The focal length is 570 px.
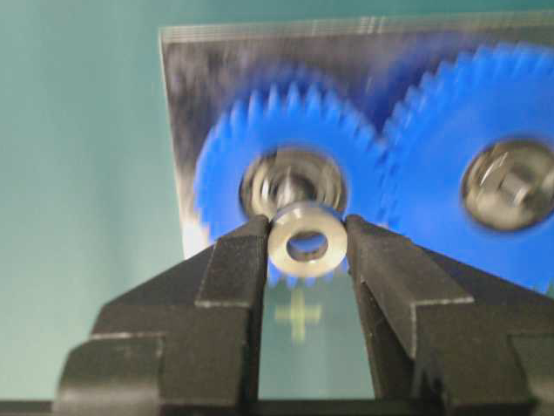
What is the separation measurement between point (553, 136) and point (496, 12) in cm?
7.3

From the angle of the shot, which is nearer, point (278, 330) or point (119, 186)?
point (119, 186)

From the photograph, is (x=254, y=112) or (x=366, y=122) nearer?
(x=254, y=112)

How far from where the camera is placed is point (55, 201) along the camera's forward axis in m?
0.246

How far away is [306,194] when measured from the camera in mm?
173

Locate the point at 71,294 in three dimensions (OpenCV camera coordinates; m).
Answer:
(-0.096, 0.040, 0.264)

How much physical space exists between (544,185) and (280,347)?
0.153 m

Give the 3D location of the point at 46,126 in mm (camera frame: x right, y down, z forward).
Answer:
(-95, -33, 233)

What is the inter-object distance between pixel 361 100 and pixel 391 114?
0.041ft

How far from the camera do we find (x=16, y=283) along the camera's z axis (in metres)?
0.261

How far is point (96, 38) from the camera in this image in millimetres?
220

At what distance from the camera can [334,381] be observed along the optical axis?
28.7 centimetres

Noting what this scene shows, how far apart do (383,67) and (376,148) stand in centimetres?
4.5

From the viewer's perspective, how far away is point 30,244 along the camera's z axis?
253mm

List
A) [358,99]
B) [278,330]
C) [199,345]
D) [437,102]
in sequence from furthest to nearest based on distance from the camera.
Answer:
1. [278,330]
2. [358,99]
3. [437,102]
4. [199,345]

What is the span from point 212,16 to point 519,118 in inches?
4.66

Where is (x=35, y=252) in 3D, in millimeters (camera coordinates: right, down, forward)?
(-109, 20, 255)

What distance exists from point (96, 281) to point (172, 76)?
11.1 centimetres

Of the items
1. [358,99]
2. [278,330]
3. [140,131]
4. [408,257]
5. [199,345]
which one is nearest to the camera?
[199,345]

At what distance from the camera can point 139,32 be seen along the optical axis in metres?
0.220

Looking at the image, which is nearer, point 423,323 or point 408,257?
point 423,323

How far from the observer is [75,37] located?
0.721ft

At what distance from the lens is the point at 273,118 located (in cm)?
16.8
